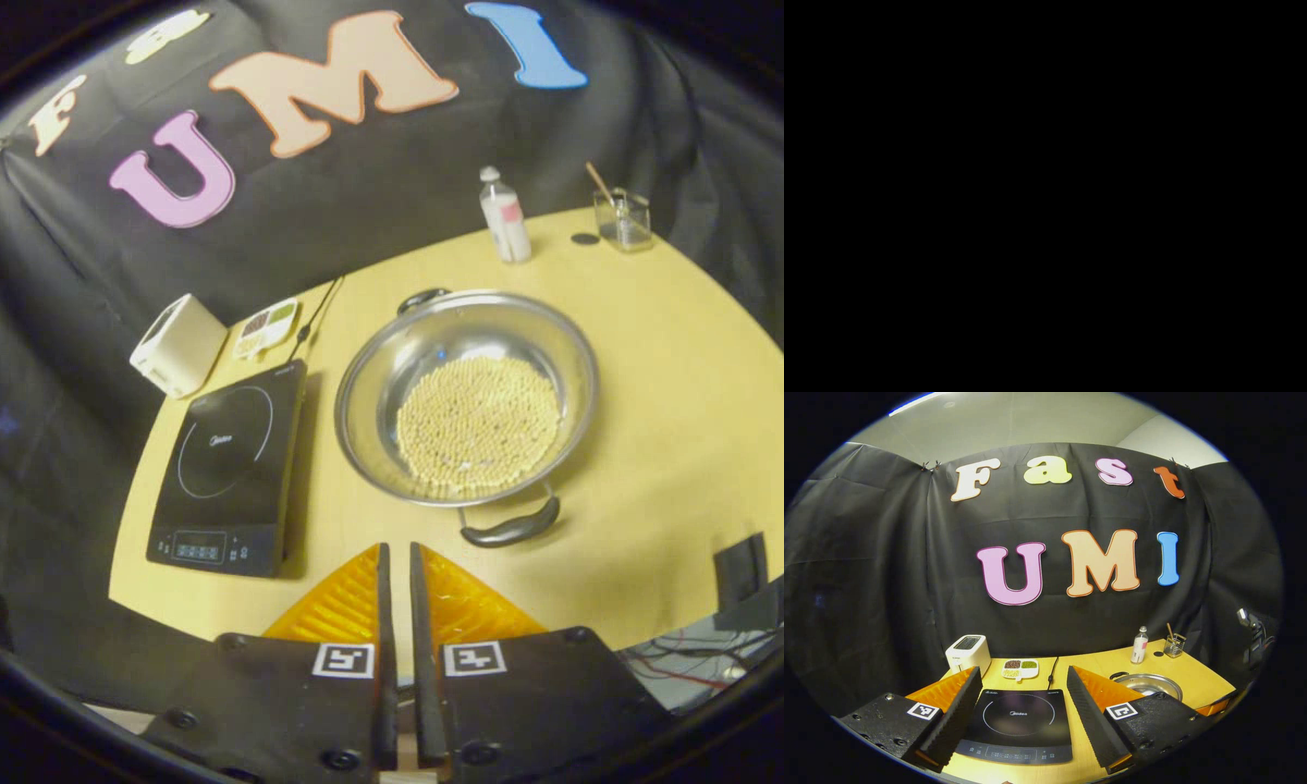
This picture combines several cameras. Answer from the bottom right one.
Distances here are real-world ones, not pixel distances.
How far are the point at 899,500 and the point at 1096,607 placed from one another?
1.174m

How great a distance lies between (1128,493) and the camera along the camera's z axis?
721 mm

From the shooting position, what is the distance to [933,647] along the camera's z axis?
2.528ft

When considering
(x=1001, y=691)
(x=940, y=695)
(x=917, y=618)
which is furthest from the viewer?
(x=917, y=618)

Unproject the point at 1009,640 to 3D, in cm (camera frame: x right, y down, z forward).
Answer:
(-17.9, 30.7, 83.1)

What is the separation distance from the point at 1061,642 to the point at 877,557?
38.42 inches

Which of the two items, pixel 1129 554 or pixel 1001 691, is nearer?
pixel 1001 691

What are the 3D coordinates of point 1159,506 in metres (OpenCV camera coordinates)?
(0.662, -0.516, 0.721)

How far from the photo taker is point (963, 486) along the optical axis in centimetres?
71.6

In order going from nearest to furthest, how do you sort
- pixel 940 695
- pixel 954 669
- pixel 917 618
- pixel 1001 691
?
pixel 940 695, pixel 1001 691, pixel 954 669, pixel 917 618

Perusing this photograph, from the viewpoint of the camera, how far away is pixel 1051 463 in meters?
0.701

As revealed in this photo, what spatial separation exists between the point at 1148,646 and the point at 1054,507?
0.958 m

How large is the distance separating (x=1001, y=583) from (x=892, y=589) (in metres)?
0.534

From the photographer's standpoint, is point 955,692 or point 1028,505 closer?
point 955,692

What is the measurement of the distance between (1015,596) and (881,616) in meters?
0.641

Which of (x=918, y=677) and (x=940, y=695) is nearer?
(x=940, y=695)

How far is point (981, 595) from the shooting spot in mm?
801

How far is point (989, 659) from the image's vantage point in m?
0.752

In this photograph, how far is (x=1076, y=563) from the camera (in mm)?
766

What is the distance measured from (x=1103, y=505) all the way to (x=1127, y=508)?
0.453 feet

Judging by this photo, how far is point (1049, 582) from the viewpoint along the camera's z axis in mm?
788

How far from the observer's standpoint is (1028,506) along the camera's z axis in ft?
2.436

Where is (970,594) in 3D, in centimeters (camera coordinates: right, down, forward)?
(-36.7, 3.4, 79.8)
